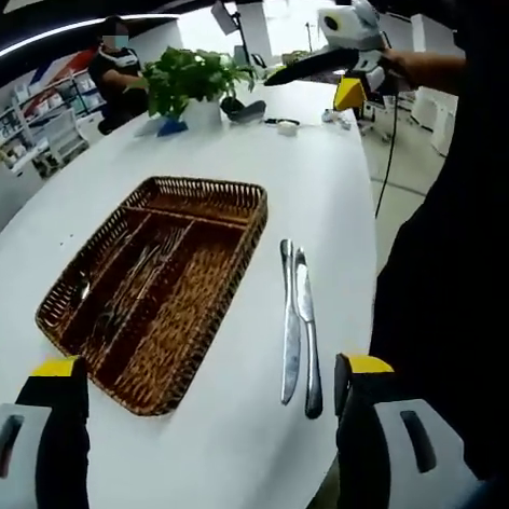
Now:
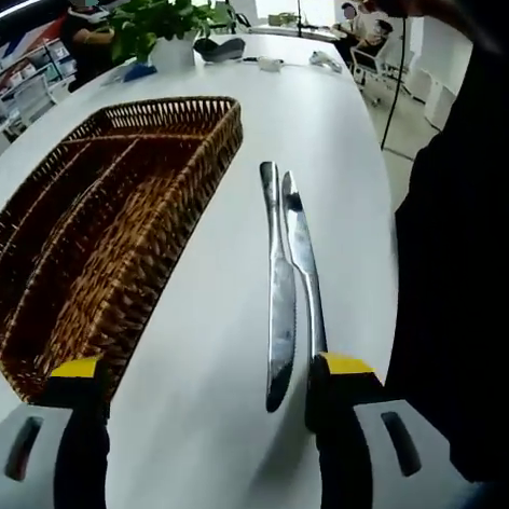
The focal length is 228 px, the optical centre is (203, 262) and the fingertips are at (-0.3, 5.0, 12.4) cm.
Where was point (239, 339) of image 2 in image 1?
[262, 367]
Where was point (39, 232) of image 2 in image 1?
[112, 283]
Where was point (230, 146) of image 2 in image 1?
[259, 227]
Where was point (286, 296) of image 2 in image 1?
[294, 336]
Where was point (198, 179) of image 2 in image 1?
[240, 259]
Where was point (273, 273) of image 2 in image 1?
[287, 320]
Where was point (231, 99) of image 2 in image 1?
[260, 187]
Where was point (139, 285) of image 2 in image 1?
[207, 329]
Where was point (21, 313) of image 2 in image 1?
[114, 345]
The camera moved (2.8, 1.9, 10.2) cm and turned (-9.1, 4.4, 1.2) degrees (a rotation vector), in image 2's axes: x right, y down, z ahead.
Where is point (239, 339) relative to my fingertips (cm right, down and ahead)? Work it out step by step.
Same point in image 1: (262, 367)
Lens distortion: too large to triangulate
Depth by eye ≈ 14.7 cm
Right of the camera ≈ 2.5 cm
Down from the camera ≈ 5.2 cm
Offset = (right, down, depth) − fingertips = (2.5, 5.2, 14.7) − (-0.3, 5.0, 12.4) = (2.8, 0.2, 2.3) cm
Would closing now pinch that exact spot? no
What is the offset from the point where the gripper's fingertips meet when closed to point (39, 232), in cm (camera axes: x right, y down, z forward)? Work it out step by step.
Same point in image 1: (112, 283)
Lens distortion: too large to triangulate
Depth by eye ≈ 21.3 cm
Right of the camera ≈ -19.0 cm
Down from the camera ≈ -3.5 cm
Offset = (right, down, depth) − fingertips = (-19.0, -3.5, 21.3) − (-0.3, 5.0, 12.4) = (-18.7, -8.5, 8.9) cm
Would closing now pinch that exact spot? no
